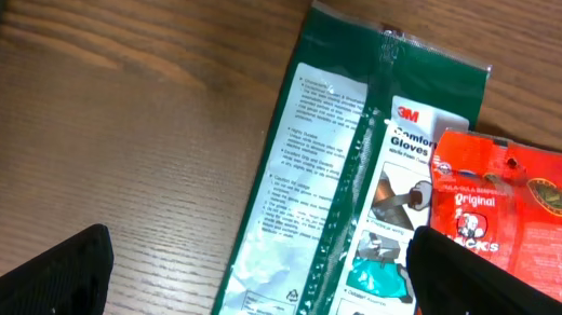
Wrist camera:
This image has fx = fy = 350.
1. Reading the picture upward from its lower edge, which comes last, the red snack packet at [510, 187] or the green pack?
1: the green pack
2: the red snack packet
1
2. If a tape measure were stretched from the green pack to the red snack packet at [510, 187], which way would it unroll in the image, left or right?
1: left
2: right
2
3. Which of the gripper's sides, left or right, faces the green pack from the wrist camera's view?
1: left
2: right
2
4. From the middle of the image, which direction, right or left, should a sideways sweep go so that it meets the red snack packet at [510, 187] on its way to the border?
1: right
2: left
1
